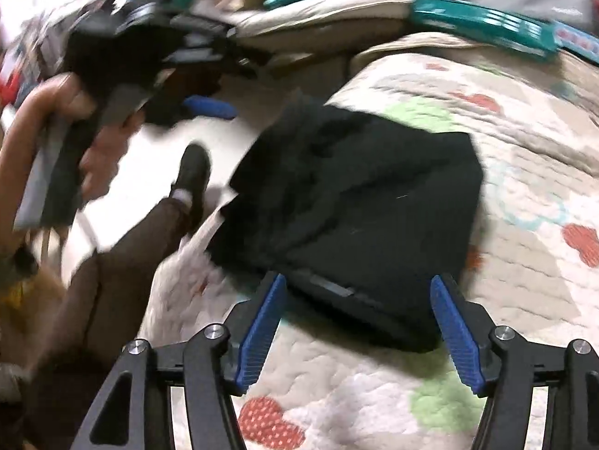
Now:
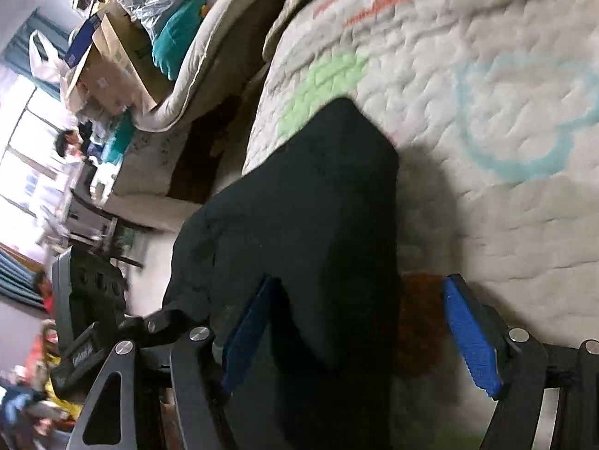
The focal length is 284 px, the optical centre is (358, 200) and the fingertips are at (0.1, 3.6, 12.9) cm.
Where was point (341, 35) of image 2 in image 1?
[446, 97]
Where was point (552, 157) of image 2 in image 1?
[531, 223]
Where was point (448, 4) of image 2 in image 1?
[517, 132]
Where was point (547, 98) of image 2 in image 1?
[538, 202]
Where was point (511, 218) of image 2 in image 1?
[506, 234]
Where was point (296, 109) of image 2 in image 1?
[398, 114]
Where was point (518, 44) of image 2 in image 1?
[536, 173]
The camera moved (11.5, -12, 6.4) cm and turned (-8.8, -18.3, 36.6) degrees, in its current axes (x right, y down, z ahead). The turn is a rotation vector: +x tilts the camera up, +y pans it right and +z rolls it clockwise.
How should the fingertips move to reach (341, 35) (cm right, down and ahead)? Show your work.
Same point in image 1: (446, 97)
Lens distortion: large, but it has little effect on this depth
With the camera's turn undone = (446, 97) rotated by (8.8, 18.3, -36.6) degrees = (448, -42)
Disparity in x = 448 − 341 = 107 px
Pixels from centre = 448 − 358 = 90 px
Depth = (focal length × move right − pixels from centre × move ahead) / disparity = (284 × 11.5 − 90 × 6.4) / 107 = (3266 − 576) / 107 = 2690 / 107 = 25.1 cm
Right of the camera ≈ -1.7 cm
Down from the camera ≈ -16.7 cm
Offset = (right, down, depth) − fingertips = (-1.7, -16.7, 25.1) − (0.1, 3.6, 12.9) = (-1.8, -20.3, 12.2) cm
Between the fingers? no
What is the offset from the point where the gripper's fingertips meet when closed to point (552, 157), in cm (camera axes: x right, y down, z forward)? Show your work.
Same point in image 1: (531, 223)
Lens distortion: too large to triangulate
Depth by eye ≈ 11.4 cm
Right of the camera ≈ 9.5 cm
Down from the camera ≈ -2.1 cm
Offset = (right, down, depth) − fingertips = (9.5, -2.1, 11.4) − (0.1, 3.6, 12.9) = (9.4, -5.7, -1.5) cm
Between the fingers? no
